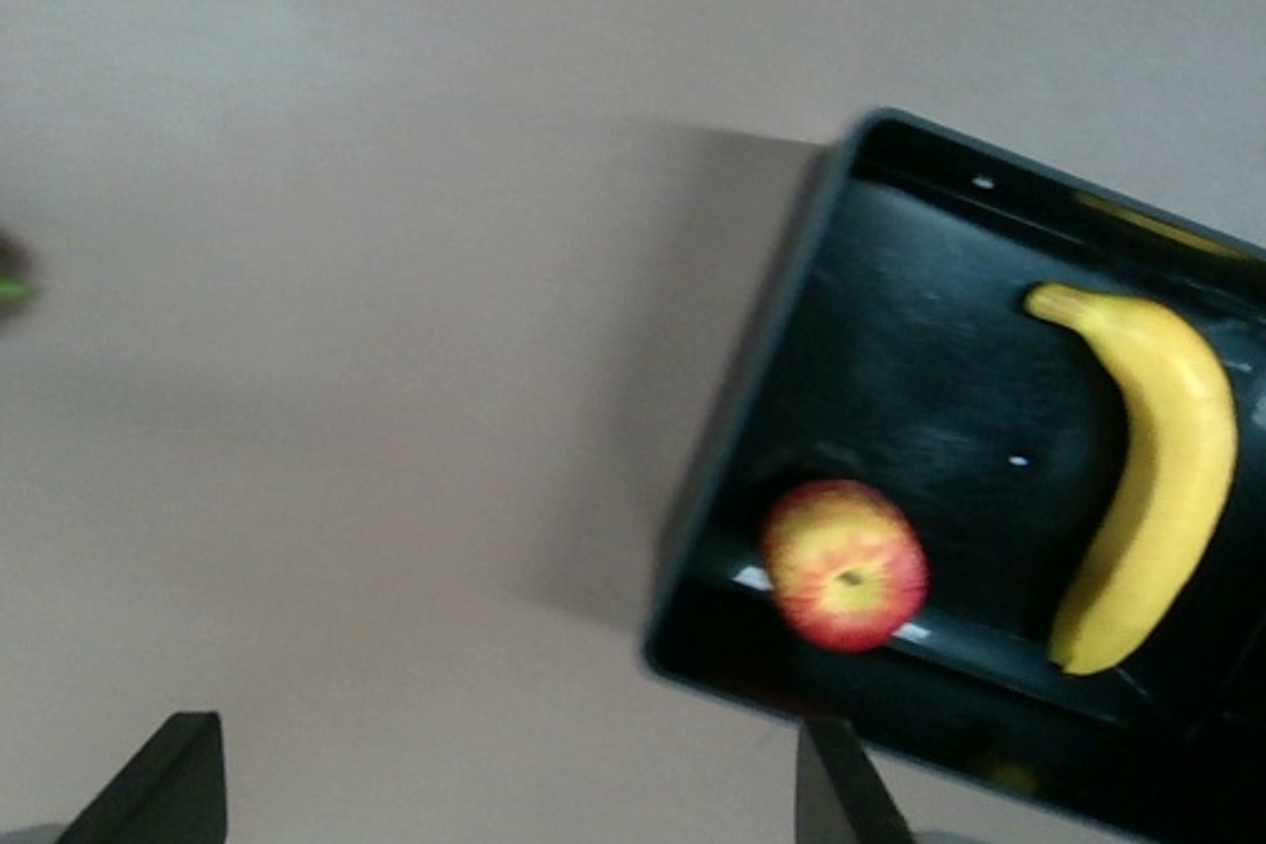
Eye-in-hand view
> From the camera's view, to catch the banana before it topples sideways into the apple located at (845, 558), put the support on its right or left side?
Left
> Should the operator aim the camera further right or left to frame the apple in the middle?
Right
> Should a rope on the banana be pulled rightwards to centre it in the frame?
No
